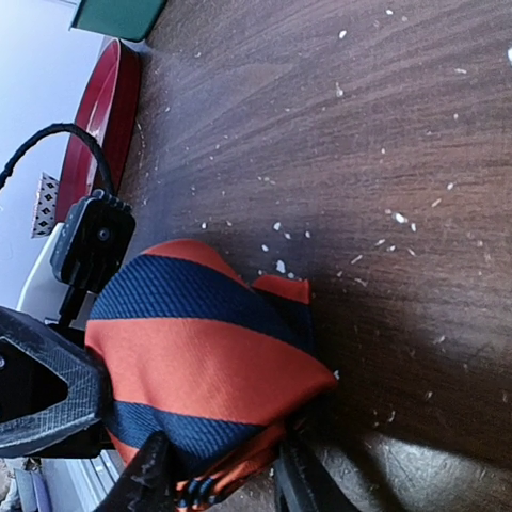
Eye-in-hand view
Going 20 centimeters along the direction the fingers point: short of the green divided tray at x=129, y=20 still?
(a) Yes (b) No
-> (a) Yes
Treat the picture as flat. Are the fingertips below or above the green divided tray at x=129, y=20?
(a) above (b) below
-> (b) below
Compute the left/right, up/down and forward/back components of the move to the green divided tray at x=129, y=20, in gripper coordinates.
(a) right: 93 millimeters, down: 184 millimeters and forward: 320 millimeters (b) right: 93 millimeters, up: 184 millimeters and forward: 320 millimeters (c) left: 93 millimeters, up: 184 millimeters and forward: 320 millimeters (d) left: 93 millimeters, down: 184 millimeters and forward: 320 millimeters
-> (c) left: 93 millimeters, up: 184 millimeters and forward: 320 millimeters
